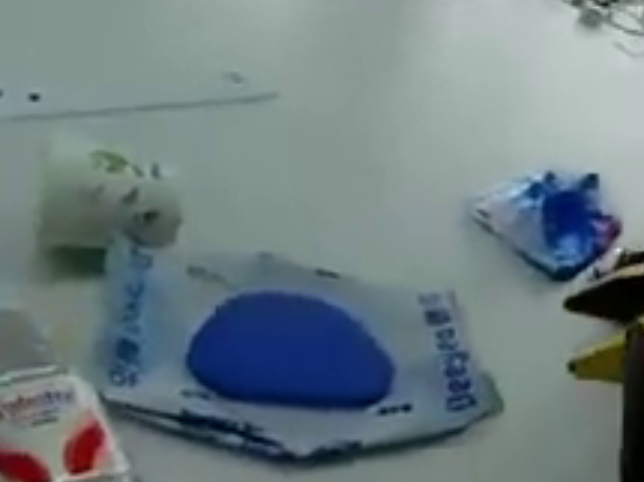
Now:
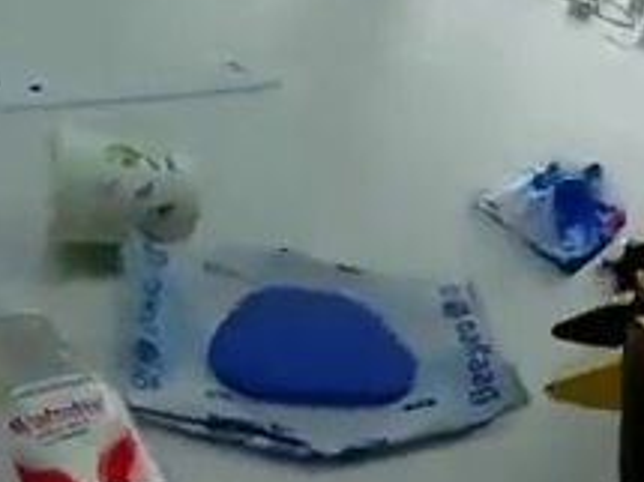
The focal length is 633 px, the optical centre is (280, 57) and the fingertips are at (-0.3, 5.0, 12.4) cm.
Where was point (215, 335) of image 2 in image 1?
[195, 336]
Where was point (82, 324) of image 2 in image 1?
[63, 322]
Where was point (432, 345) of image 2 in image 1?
[411, 352]
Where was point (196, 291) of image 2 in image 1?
[179, 294]
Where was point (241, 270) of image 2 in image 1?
[224, 275]
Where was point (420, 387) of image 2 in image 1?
[397, 392]
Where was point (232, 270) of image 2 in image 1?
[215, 275]
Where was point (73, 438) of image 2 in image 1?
[43, 425]
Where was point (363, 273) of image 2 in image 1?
[344, 279]
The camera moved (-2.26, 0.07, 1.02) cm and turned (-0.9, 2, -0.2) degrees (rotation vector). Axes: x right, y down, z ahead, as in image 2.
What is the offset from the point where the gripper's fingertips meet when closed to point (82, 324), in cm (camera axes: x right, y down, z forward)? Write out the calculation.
Same point in image 1: (63, 322)
Lens distortion: too large to triangulate
Estimated depth ≈ 29.1 cm
Right of the camera ≈ -10.1 cm
Down from the camera ≈ 13.7 cm
From the fingertips = (right, down, depth) - fingertips = (-10.1, 13.7, 29.1) - (-0.3, 5.0, 12.4) = (-9.8, 8.7, 16.7) cm
If I closed now, would that point be between the fingertips? no
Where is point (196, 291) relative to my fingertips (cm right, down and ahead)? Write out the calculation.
Same point in image 1: (179, 294)
Lens distortion: large, but it has little effect on this depth
Corrected for the turn = (179, 294) rotated by (0.9, -2, 0.2) degrees = (156, 284)
Shift in x = 156 - 196 = -40 px
Pixels from centre = 156 - 280 = -124 px
Depth = (focal length * move right - pixels from centre * move ahead) / shift = (633 * (-2.26) - (-124) * 1.02) / (-40) = (-1430.58 - (-126.48)) / (-40) = -1304.1 / (-40) = 32.6 cm
Right of the camera ≈ -4.6 cm
Down from the camera ≈ 12.7 cm
From the fingertips = (right, down, depth) - fingertips = (-4.6, 12.7, 32.6) - (-0.3, 5.0, 12.4) = (-4.3, 7.7, 20.2) cm
If I closed now, would that point be between the fingertips? no
